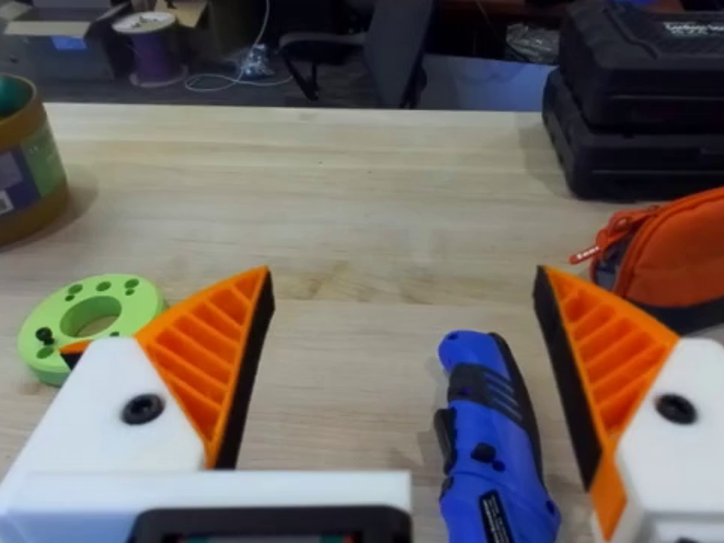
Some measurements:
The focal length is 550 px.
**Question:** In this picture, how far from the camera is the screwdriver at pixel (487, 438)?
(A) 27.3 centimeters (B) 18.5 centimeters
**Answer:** (A) 27.3 centimeters

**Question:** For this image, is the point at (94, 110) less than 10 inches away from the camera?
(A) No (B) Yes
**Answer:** (A) No

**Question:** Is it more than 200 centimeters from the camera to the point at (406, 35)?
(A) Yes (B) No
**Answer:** (B) No

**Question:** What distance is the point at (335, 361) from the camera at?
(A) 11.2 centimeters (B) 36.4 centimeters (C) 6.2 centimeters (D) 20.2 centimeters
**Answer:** (B) 36.4 centimeters

